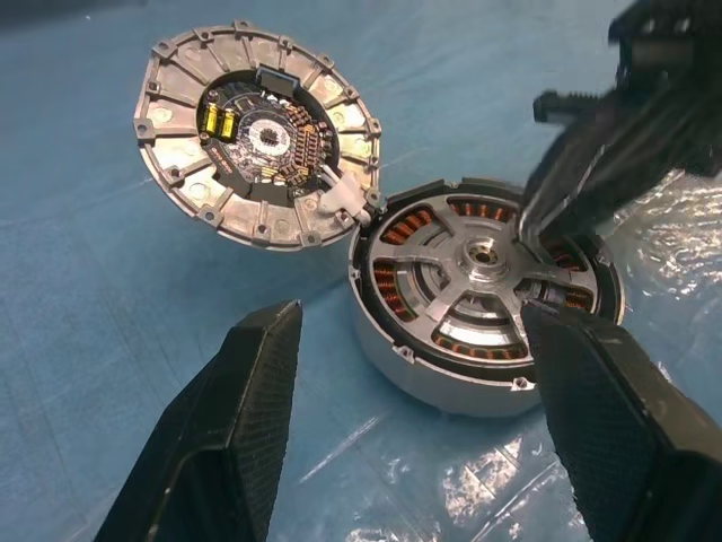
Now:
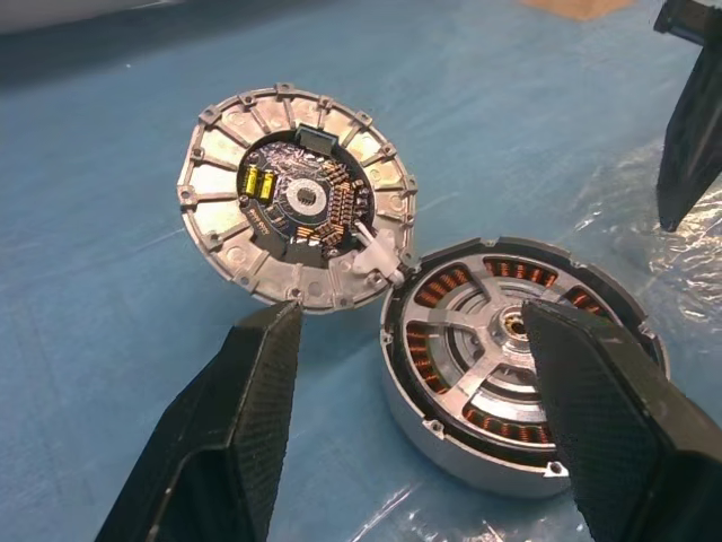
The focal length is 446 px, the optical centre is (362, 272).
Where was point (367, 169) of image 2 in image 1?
[330, 112]
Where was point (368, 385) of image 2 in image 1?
[334, 324]
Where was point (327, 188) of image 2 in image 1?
[290, 129]
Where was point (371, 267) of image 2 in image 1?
[338, 206]
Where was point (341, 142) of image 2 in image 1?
[303, 84]
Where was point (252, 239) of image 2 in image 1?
[214, 177]
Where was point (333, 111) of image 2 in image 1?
[294, 52]
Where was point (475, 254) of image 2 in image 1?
[439, 195]
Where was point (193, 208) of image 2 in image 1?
[151, 142]
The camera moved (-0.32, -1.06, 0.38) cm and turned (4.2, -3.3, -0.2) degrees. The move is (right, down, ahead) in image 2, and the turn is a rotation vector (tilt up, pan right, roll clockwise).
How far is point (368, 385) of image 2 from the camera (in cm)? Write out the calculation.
Same point in image 1: (334, 324)
Lens distortion: small
With the camera's turn undone = (334, 324) rotated by (-4.2, 3.3, 0.2) degrees = (359, 357)
Shift in y = 357 - 385 = -28 px
Pixels from centre = 357 - 272 = 85 px
Depth = (focal length · move down - pixels from centre · move ahead) / shift = (446 · (-1.06) - 85 · 0.38) / (-28) = (-472.76 - 32.3) / (-28) = -505.06 / (-28) = 18.0 cm
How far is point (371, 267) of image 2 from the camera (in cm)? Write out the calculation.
Same point in image 1: (338, 206)
Lens distortion: small
With the camera's turn undone = (338, 206) rotated by (-4.2, 3.3, 0.2) degrees = (364, 239)
Shift in y = 239 - 267 = -28 px
Pixels from centre = 239 - 272 = -33 px
Depth = (focal length · move down - pixels from centre · move ahead) / shift = (446 · (-1.06) - (-33) · 0.38) / (-28) = (-472.76 - (-12.54)) / (-28) = -460.22 / (-28) = 16.4 cm
